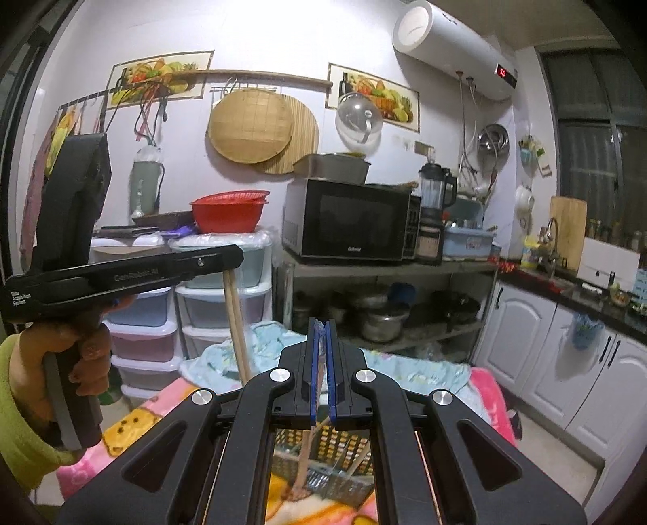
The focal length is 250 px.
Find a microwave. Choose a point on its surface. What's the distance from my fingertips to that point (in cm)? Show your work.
Where the fingertips would meet: pixel (323, 333), depth ≈ 12.9 cm
Microwave: pixel (331, 219), depth ≈ 80.6 cm
Ahead = object depth − fingertip depth = 80.6 − 12.9 = 67.7 cm
Right of the fingertips ≈ 3.3 cm
Down from the fingertips ≈ -18.6 cm
Total distance = √(ahead² + right² + down²) = √(67.7² + 3.3² + (-18.6)²) = 70.3 cm
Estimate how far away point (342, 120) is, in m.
1.069
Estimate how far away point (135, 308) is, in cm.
72.1
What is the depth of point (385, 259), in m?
0.896
